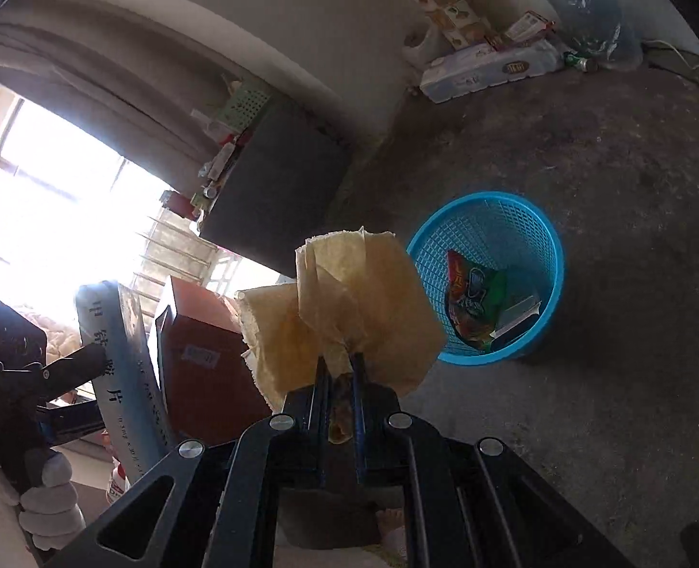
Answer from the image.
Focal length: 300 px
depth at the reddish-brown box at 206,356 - 69.3 cm
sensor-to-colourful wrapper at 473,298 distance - 43.0 cm
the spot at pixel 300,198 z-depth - 104.0 cm
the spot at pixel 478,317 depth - 42.2 cm
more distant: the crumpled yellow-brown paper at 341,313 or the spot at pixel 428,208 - The spot at pixel 428,208
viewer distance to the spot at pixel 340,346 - 11.2 cm
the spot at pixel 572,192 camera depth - 46.6 cm
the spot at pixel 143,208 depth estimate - 174.8 cm
